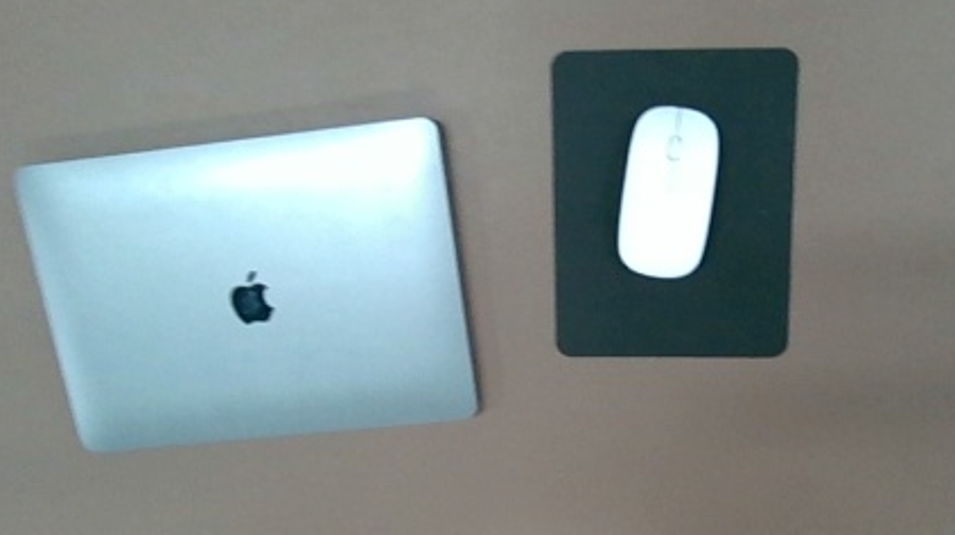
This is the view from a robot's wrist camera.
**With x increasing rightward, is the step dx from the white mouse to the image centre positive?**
no

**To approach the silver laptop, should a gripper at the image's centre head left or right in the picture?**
left

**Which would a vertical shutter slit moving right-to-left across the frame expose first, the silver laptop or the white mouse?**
the white mouse

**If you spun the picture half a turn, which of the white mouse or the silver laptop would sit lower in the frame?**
the white mouse

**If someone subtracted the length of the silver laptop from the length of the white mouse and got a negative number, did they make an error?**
no

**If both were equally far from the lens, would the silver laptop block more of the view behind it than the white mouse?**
yes

